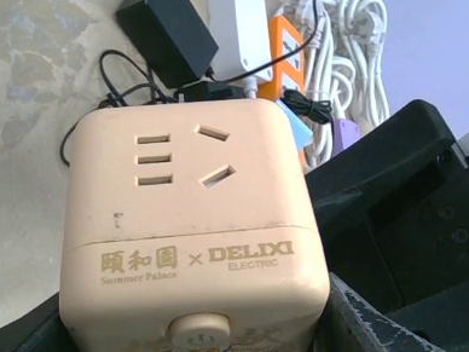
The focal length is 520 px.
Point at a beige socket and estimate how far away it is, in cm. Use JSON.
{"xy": [196, 287], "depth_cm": 10.2}
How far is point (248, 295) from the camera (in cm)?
10.3
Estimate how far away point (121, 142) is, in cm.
12.0
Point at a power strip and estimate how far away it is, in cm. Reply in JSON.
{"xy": [238, 16], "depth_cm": 44.2}
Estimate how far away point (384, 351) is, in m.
0.092
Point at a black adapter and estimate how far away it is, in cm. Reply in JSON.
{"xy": [163, 27], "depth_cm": 35.6}
